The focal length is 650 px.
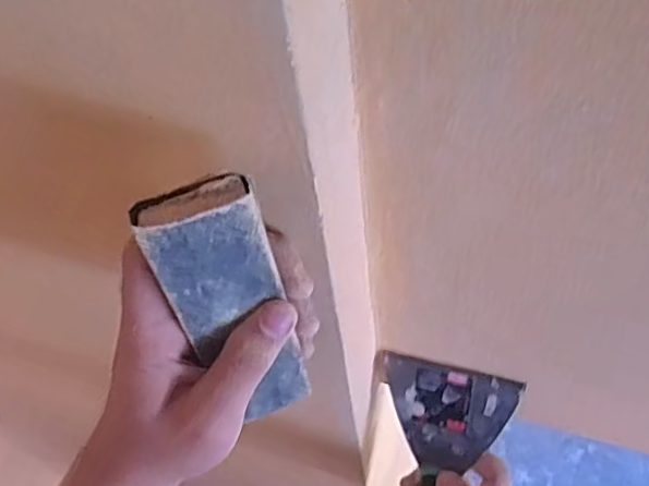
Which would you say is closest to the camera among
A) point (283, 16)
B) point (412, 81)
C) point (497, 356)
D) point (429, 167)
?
point (283, 16)

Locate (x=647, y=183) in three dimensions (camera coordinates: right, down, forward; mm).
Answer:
(129, -24, 255)

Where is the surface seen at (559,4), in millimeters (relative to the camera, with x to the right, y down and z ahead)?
(77, -79, 211)

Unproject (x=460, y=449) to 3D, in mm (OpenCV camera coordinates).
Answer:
(97, 147, 459)

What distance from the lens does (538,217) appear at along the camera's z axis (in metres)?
0.291

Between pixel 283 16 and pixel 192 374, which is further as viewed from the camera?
pixel 192 374

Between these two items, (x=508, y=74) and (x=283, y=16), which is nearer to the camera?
(x=283, y=16)

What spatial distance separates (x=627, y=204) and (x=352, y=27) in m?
0.134

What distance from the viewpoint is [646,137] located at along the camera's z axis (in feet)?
0.779

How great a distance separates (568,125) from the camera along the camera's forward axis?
9.70 inches

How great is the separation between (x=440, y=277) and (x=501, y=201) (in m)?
0.075

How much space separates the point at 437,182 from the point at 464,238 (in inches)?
1.58

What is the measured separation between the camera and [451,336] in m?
0.404

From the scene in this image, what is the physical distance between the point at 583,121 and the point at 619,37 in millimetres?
38

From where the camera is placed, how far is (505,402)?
16.94 inches

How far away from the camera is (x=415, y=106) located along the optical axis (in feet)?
0.868

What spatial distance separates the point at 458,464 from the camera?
1.518 ft

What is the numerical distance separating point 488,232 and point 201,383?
15.2cm

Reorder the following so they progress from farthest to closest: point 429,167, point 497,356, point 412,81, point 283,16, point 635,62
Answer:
point 497,356, point 429,167, point 412,81, point 635,62, point 283,16

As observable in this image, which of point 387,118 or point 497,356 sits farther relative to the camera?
point 497,356

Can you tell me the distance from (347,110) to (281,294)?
83mm

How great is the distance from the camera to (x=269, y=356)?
26.5 centimetres

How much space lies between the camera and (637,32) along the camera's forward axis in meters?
0.209
